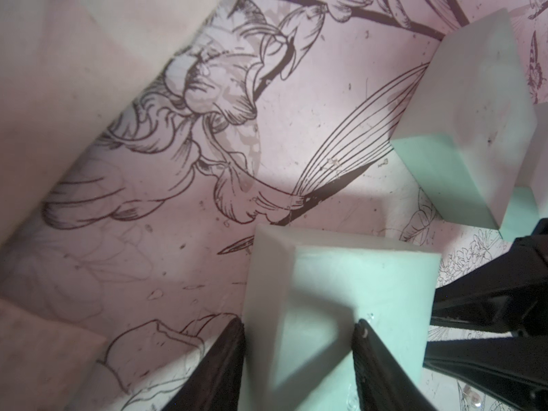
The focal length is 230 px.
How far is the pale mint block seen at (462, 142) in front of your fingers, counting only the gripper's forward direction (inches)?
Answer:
2.3 in
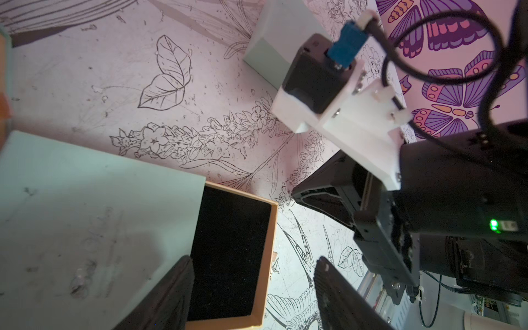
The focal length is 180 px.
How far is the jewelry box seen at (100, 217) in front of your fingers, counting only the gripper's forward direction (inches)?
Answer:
0.4 in
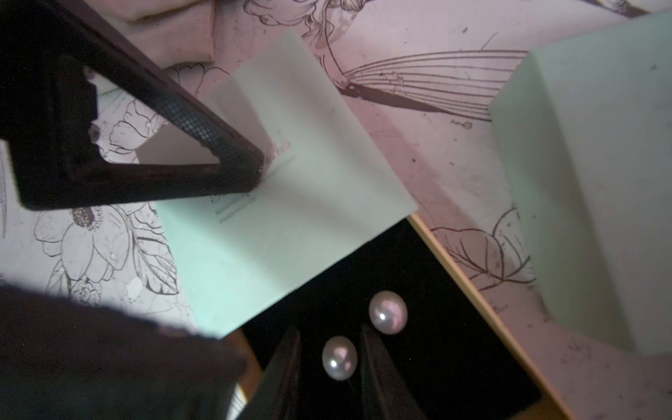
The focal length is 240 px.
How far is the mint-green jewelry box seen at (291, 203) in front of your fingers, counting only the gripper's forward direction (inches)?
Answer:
0.7 in
